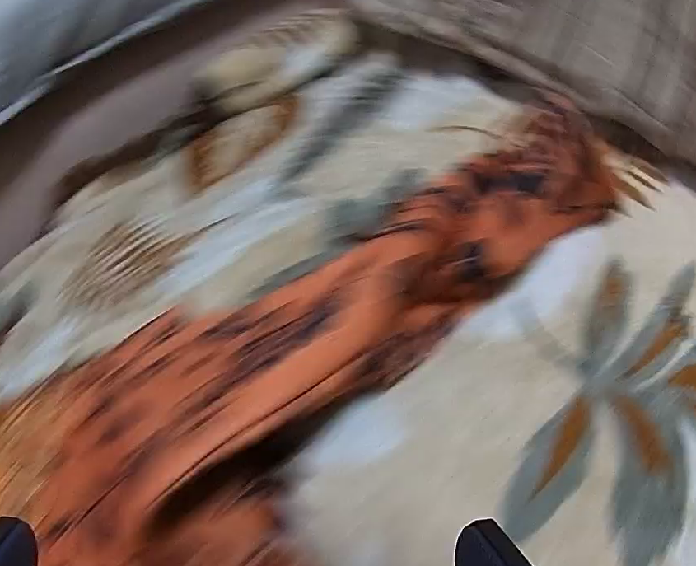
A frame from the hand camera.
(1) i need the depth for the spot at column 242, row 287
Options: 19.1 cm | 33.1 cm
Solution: 33.1 cm
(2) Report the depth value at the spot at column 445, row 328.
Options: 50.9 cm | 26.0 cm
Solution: 26.0 cm
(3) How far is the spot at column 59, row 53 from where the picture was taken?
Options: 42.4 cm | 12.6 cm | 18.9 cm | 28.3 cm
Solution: 42.4 cm
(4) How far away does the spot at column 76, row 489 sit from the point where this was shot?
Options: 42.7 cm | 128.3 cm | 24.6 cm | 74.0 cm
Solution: 24.6 cm
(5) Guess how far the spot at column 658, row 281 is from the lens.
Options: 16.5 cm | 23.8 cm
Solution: 23.8 cm
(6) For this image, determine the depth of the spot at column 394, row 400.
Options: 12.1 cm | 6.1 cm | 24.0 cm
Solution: 24.0 cm
